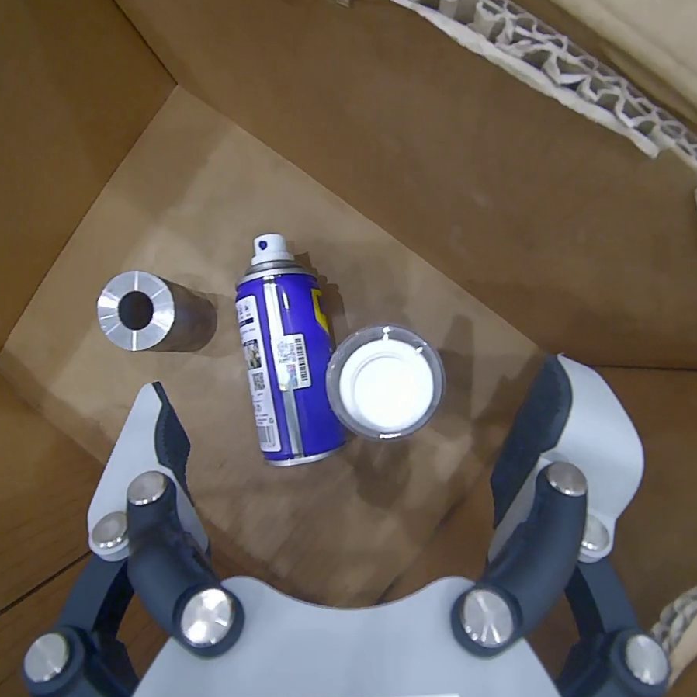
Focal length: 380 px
Input: What's the camera's distance to the blue spray can? No need to be exact.
Output: 7 in.
Input: how big is the blue spray can lengthwise
No need to be exact.
Output: 4 in.
Input: 3.8 in of clearance, enough for the blue spray can?
Output: Yes.
